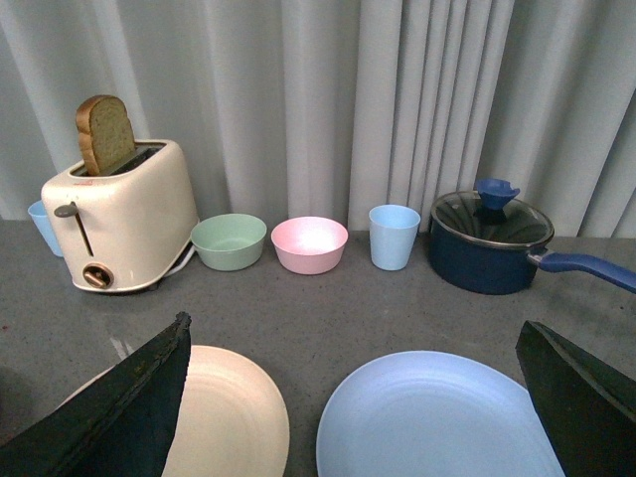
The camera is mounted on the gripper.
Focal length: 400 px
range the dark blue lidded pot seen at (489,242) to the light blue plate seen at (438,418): 10 inches
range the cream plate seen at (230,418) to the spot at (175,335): 13 inches
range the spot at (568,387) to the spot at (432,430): 13 inches
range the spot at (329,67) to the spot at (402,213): 10 inches
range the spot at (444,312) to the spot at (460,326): 1 inch
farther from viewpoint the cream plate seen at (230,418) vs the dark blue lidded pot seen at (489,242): the dark blue lidded pot
